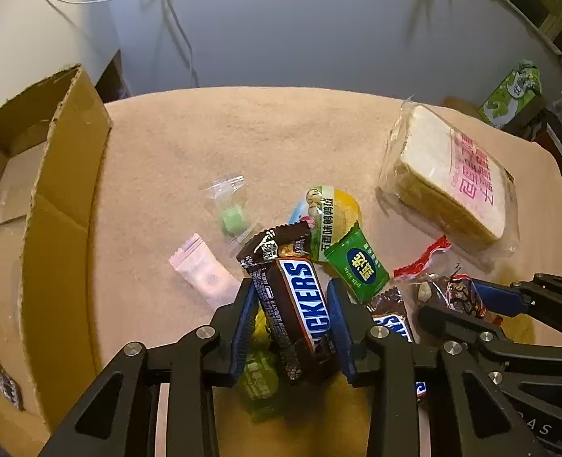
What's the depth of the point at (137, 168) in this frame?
141 mm
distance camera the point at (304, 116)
166 mm
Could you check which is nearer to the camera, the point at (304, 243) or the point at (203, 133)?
the point at (304, 243)
